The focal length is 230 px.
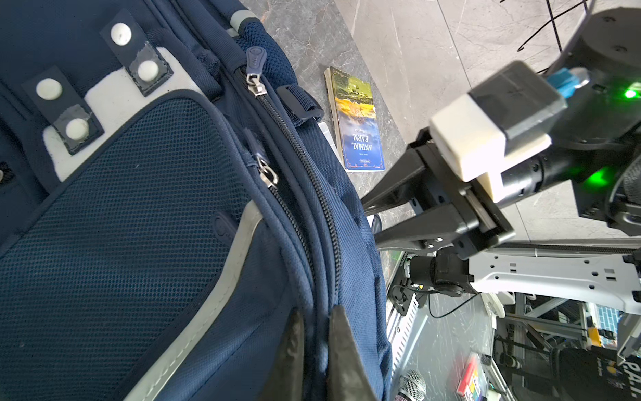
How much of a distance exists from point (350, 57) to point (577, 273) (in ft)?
1.861

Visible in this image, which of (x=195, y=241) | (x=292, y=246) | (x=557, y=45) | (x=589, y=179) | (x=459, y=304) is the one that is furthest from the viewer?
(x=459, y=304)

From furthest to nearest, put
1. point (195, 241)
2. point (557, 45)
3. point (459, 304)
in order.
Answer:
point (459, 304) → point (557, 45) → point (195, 241)

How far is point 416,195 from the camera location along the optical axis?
197mm

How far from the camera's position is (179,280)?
0.370 ft

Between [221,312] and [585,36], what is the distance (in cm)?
22.4

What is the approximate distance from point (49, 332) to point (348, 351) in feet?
0.512

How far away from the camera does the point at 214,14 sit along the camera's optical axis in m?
0.154

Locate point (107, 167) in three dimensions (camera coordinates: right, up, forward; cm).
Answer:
(-11.8, 1.7, 12.4)

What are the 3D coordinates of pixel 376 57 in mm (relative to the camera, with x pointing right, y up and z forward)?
(156, 377, 635)

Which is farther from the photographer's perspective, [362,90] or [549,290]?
[362,90]

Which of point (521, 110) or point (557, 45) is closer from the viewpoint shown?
point (521, 110)

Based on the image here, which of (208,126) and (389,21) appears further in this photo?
(389,21)

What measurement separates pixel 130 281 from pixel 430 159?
202mm

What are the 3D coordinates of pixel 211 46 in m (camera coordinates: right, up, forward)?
(-0.068, 0.090, 0.139)

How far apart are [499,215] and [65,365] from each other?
0.254 m

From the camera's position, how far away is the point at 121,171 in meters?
0.123

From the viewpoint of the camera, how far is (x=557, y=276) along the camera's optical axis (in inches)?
13.48

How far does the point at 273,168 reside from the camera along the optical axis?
0.104 metres

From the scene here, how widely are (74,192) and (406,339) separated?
23.60 inches

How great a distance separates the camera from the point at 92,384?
0.366 ft

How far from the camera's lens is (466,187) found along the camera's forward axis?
6.49 inches

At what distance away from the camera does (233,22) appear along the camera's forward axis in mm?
150
